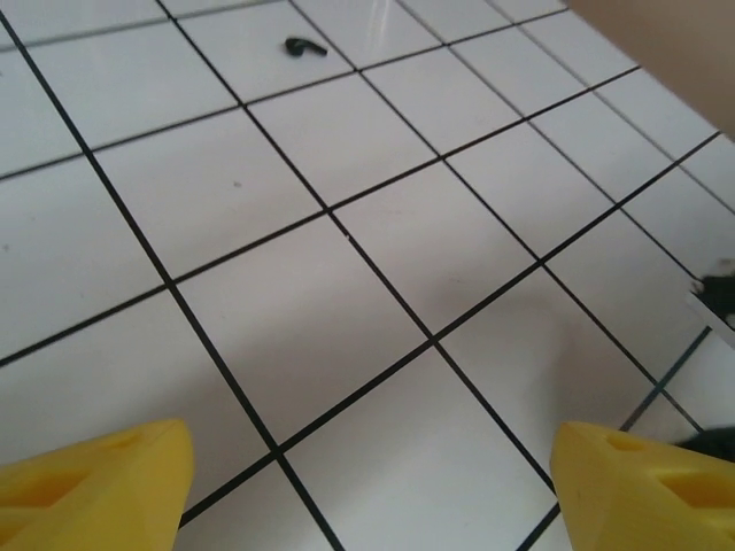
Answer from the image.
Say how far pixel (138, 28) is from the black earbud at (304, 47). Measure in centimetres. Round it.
12 cm

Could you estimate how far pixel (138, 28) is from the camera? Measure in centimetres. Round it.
32 cm

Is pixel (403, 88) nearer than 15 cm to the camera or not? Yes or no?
No

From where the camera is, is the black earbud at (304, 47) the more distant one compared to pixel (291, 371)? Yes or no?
Yes

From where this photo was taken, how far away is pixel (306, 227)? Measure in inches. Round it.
10 in

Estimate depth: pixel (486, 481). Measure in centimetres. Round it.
22 cm

